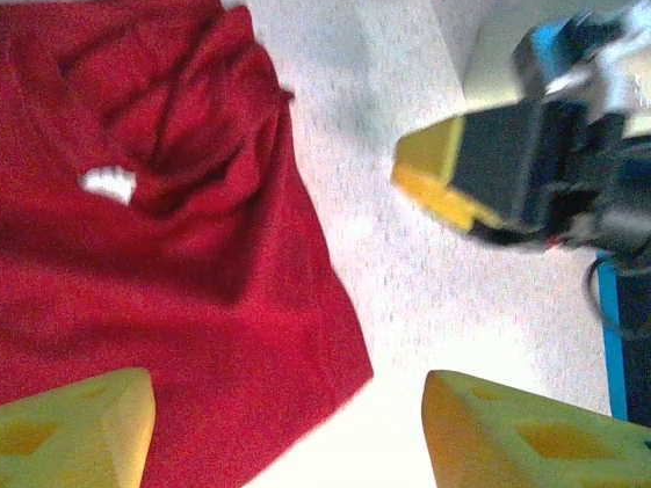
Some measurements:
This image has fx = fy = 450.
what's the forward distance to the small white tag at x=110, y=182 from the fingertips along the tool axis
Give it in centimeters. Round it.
15 cm in the pointing direction.
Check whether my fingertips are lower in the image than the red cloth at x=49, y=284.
Yes.
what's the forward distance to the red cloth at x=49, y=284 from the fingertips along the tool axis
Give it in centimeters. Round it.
12 cm in the pointing direction.
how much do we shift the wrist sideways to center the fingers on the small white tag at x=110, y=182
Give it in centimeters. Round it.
9 cm left to line up with the small white tag at x=110, y=182.
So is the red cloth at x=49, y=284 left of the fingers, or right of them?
From what I can see, left.
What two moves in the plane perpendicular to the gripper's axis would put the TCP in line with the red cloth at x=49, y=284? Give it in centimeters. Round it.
The in-plane displacement from the gripper axis to the red cloth at x=49, y=284 amounts to 12 cm left and 6 cm down.
